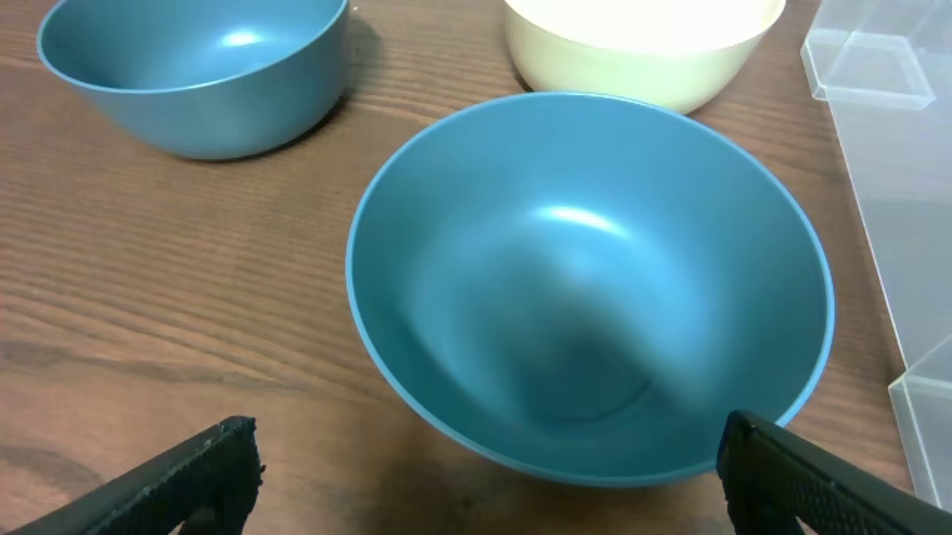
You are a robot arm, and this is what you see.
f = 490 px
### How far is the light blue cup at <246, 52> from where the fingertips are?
14.1 inches.

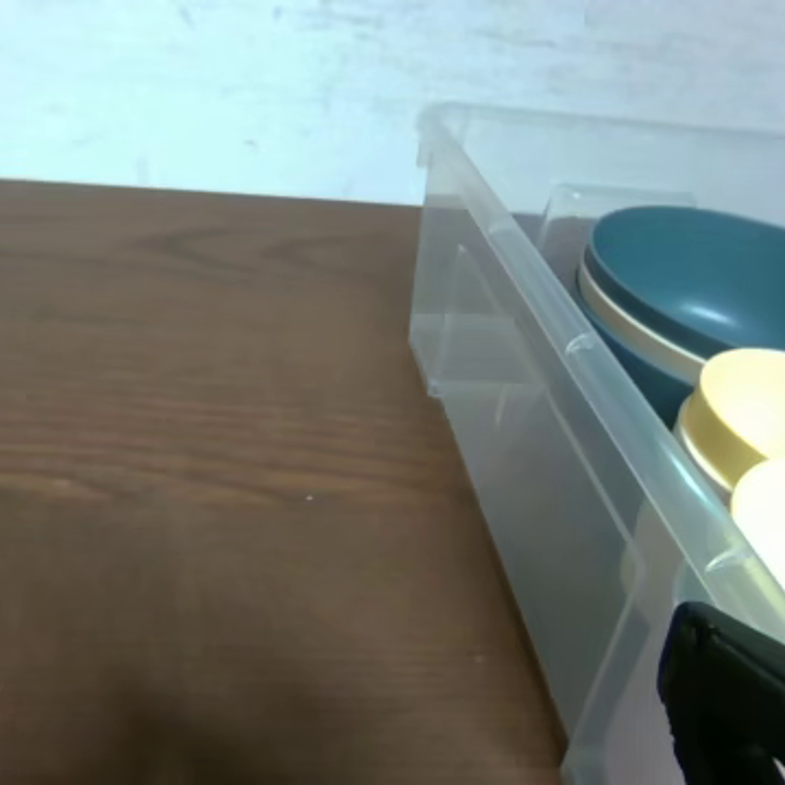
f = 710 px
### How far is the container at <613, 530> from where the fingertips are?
5.7 inches.

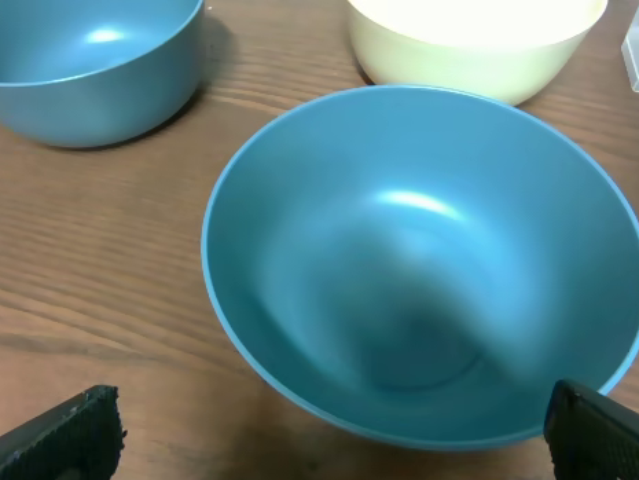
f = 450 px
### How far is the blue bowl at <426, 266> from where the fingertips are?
5.8 inches.

